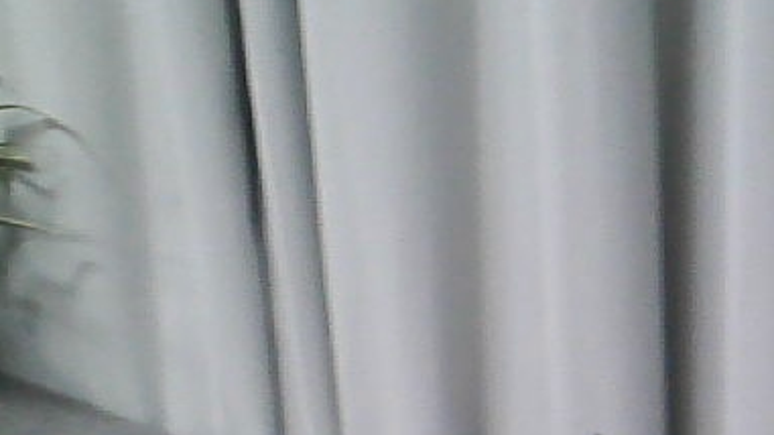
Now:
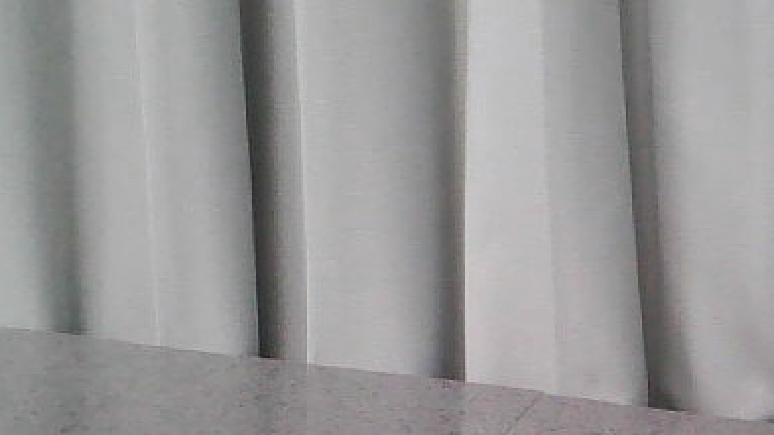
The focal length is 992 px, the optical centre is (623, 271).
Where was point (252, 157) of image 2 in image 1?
[667, 368]
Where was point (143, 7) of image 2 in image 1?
[544, 203]
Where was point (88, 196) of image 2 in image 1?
[491, 381]
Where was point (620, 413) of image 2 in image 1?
out of view
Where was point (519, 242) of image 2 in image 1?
out of view
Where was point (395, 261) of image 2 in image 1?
out of view
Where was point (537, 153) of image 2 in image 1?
out of view
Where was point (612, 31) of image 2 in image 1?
out of view
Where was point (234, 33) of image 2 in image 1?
[647, 224]
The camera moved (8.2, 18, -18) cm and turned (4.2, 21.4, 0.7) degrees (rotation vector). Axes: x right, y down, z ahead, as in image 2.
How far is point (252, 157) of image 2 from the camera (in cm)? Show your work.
Match in image 1: (667, 368)
Lens distortion: small
Without the rotation = (667, 368) rotated by (-4.2, -21.4, -0.7) degrees = (284, 452)
Parallax in y = 452 - 157 = 295 px
Pixels from centre = 452 - 271 = 181 px
Depth = (focal length · move down - pixels from centre · move ahead) / parallax = (992 · 18 - 181 · (-18)) / 295 = (17856 - (-3258)) / 295 = 21114 / 295 = 71.6 cm
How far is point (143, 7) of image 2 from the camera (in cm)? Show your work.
Match in image 1: (544, 203)
Lens distortion: small
Without the rotation = (544, 203) rotated by (-4.2, -21.4, -0.7) degrees = (140, 277)
Parallax in y = 277 - 7 = 270 px
Pixels from centre = 277 - 271 = 6 px
Depth = (focal length · move down - pixels from centre · move ahead) / parallax = (992 · 18 - 6 · (-18)) / 270 = (17856 - (-108)) / 270 = 17964 / 270 = 66.5 cm
